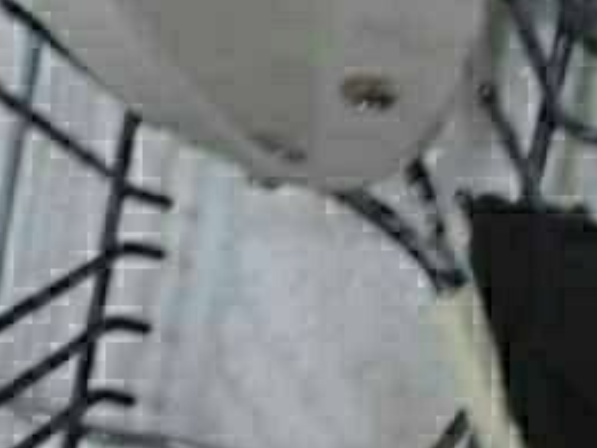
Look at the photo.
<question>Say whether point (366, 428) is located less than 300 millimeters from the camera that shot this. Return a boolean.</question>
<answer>false</answer>
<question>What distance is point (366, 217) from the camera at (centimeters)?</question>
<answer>36.4 centimeters</answer>
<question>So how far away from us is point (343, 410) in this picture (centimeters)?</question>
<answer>37.9 centimeters</answer>
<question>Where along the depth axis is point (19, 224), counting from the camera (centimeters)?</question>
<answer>41.6 centimeters</answer>
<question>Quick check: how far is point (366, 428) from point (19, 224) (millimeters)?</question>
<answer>113 millimeters</answer>
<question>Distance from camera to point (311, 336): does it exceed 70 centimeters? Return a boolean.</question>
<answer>false</answer>
